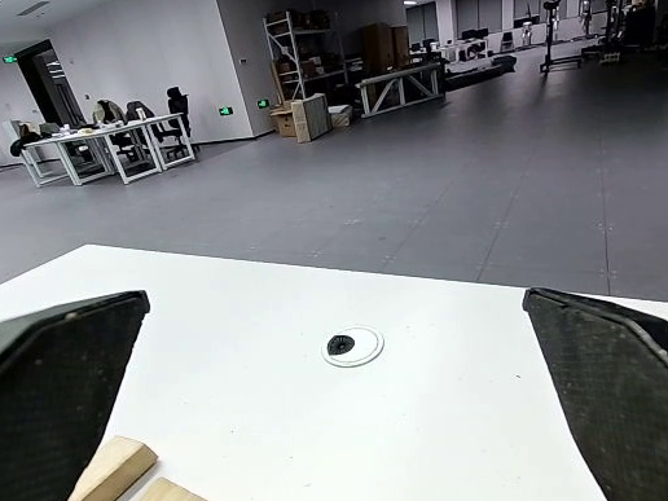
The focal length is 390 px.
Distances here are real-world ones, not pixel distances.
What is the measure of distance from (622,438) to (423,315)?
32.2 centimetres

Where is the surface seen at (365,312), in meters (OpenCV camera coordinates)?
(0.033, 0.065, 0.406)

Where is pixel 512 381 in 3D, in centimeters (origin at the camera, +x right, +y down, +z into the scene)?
(13.2, 9.7, 28.8)

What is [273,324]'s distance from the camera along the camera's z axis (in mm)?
419

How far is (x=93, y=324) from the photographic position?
0.074 metres

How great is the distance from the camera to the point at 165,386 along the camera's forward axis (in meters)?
0.360

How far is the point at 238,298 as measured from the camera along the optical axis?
48.7 cm

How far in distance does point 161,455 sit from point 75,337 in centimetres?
27.2

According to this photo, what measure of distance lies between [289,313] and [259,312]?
3.9cm

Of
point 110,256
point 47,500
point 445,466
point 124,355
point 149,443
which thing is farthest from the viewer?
point 110,256

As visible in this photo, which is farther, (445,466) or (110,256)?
(110,256)

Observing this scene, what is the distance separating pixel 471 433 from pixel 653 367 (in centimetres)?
22.6

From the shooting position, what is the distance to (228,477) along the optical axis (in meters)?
0.258

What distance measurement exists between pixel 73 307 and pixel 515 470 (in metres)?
0.251

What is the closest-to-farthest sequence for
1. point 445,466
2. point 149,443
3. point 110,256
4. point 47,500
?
point 47,500 < point 445,466 < point 149,443 < point 110,256

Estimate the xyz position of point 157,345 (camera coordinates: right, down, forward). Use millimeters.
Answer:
(-195, 104, 426)

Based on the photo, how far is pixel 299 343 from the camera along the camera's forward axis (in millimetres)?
378

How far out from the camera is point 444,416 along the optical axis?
0.888ft

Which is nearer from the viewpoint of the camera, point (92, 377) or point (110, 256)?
point (92, 377)

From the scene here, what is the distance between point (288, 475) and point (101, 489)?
0.410ft

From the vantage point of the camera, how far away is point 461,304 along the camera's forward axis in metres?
0.386

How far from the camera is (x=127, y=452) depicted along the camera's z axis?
0.267 meters

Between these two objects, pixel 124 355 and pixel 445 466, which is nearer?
pixel 124 355
